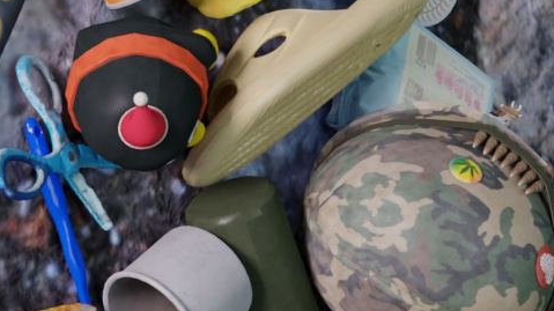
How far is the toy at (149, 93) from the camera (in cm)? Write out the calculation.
Endpoints: (139, 15), (139, 171)
Real size: about 10.5 cm
Size in pixels = 171 - 15 = 156 px
Focal length: about 1060 px
Distance = focal length * real size / size in pixels = 1060 * 10.5 / 156 = 71.3 cm
